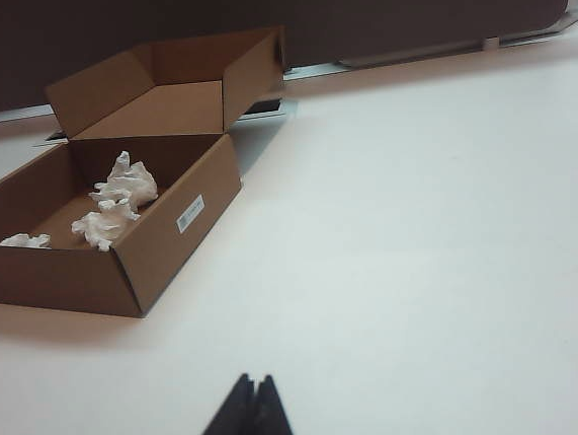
* **pixel (546, 215) distance to camera:** 0.346 m.
* **distance between pixel (207, 405) and pixel (233, 182):** 0.238 m.
* **viewer distance to pixel (398, 16):** 0.674 m.
* **viewer distance to pixel (233, 182):** 0.455 m.
* **distance from pixel (36, 215) to pixel (368, 81):** 0.473 m.
